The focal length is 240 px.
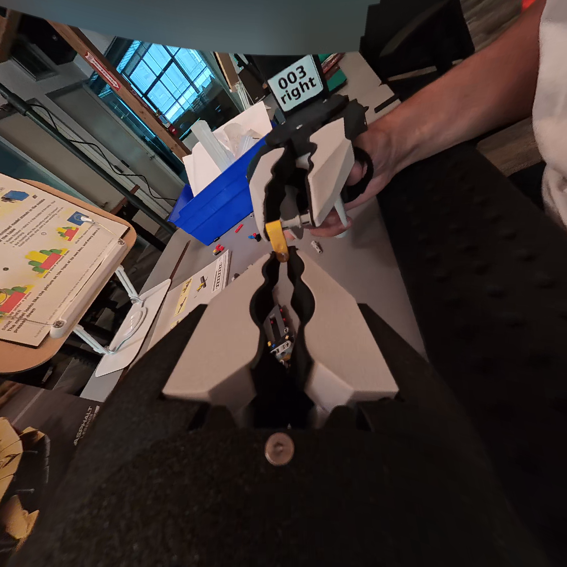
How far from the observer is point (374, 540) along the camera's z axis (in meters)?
0.04

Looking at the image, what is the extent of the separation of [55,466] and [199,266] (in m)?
0.37

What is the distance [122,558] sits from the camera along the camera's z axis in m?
0.04

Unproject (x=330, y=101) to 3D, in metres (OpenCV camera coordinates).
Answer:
(0.039, -0.150, 0.196)

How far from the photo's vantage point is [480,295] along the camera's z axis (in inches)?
6.19

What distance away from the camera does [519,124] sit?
112.0 centimetres

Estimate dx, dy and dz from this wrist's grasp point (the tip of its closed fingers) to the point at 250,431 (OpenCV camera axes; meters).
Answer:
(-0.007, 0.048, -0.099)

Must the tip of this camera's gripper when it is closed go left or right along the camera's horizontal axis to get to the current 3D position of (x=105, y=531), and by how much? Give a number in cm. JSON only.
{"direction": "left", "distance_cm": 2.9}

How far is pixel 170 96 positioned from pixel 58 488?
651.7cm

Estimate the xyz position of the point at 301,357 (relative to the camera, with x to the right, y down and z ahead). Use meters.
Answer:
(0.006, 0.024, 0.077)

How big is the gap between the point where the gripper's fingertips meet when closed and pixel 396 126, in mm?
192

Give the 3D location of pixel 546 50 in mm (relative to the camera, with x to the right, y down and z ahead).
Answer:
(179, -158, 162)

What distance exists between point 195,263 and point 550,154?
55.7 centimetres

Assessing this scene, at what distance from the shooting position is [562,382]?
0.378 feet

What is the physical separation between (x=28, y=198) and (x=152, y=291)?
0.28 m

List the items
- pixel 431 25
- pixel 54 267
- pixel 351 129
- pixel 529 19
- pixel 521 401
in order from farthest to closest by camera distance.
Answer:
pixel 431 25
pixel 54 267
pixel 529 19
pixel 351 129
pixel 521 401

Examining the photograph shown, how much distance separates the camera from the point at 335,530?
0.04 metres

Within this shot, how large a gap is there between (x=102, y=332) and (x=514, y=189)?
2.28 meters

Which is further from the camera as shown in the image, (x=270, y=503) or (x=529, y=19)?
(x=529, y=19)

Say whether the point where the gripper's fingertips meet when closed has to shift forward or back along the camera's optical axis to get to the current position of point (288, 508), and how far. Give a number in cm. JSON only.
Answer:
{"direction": "back", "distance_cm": 11.1}

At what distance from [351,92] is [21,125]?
515.6cm

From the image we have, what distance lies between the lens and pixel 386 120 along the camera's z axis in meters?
0.23

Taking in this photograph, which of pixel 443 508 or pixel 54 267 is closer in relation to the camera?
pixel 443 508

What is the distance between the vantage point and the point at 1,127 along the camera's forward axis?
3240 millimetres

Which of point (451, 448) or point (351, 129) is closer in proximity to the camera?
point (451, 448)

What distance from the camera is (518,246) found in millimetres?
160

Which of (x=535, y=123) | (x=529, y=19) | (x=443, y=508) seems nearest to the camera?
(x=443, y=508)
